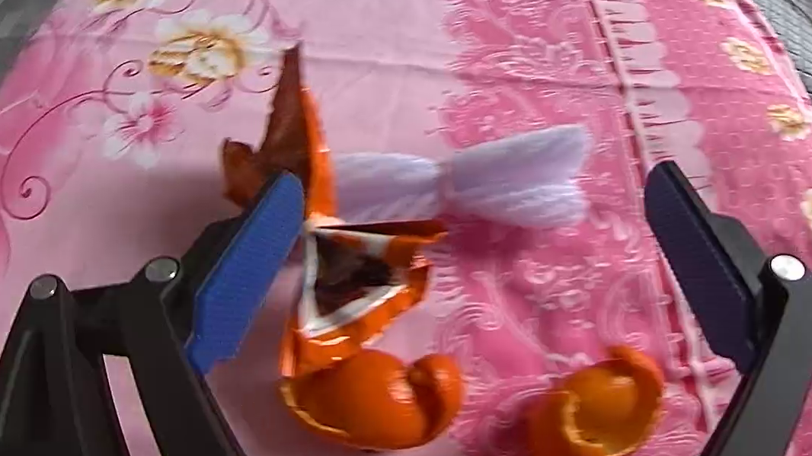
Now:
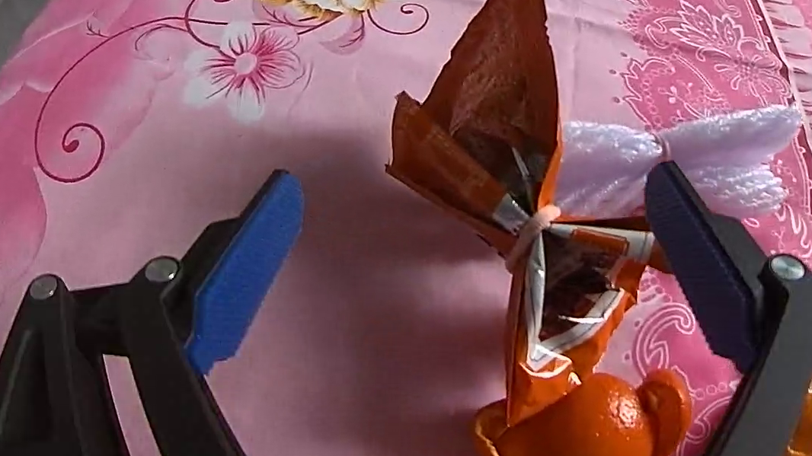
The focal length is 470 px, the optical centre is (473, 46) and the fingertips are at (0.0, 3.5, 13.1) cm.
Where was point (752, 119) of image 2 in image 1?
[528, 141]
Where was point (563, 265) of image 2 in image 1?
[347, 263]
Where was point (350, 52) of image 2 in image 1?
[218, 110]
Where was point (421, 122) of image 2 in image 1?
[237, 159]
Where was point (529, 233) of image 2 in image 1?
[303, 236]
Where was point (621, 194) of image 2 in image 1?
[408, 209]
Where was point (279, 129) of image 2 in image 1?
[168, 172]
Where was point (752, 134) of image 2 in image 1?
[532, 154]
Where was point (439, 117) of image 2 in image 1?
[251, 155]
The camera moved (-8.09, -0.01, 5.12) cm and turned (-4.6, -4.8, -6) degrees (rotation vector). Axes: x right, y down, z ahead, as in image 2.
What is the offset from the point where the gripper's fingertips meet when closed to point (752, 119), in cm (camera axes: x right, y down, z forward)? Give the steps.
Same point in image 1: (528, 141)
Lens distortion: too large to triangulate
Depth by eye ≈ 18.5 cm
Right of the camera ≈ 12.7 cm
Down from the camera ≈ 3.4 cm
From the fingertips = (right, down, depth) − fingertips = (12.7, 3.4, 18.5) − (0.0, 3.5, 13.1) = (12.7, -0.1, 5.4) cm
Between the fingers? no
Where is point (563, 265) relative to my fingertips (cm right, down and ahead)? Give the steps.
Same point in image 1: (347, 263)
Lens distortion: too large to triangulate
Depth by eye ≈ 14.6 cm
Right of the camera ≈ 3.1 cm
Down from the camera ≈ 7.5 cm
From the fingertips = (right, down, depth) − fingertips = (3.1, 7.5, 14.6) − (0.0, 3.5, 13.1) = (3.1, 4.0, 1.5) cm
Between the fingers? no
